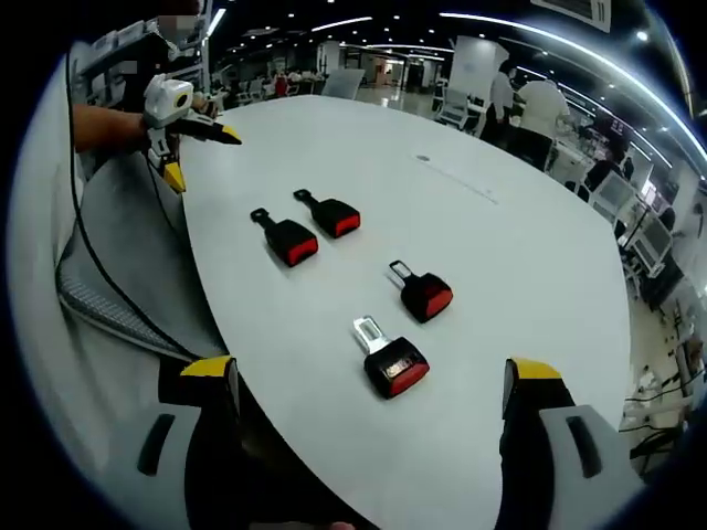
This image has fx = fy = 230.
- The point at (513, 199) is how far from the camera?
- Maybe 603mm.
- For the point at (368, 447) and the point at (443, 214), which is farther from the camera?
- The point at (443, 214), it's more distant.
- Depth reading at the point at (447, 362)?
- Depth: 238mm.
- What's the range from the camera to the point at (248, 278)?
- The depth is 327mm.
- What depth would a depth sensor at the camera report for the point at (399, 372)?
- Close to 205mm.
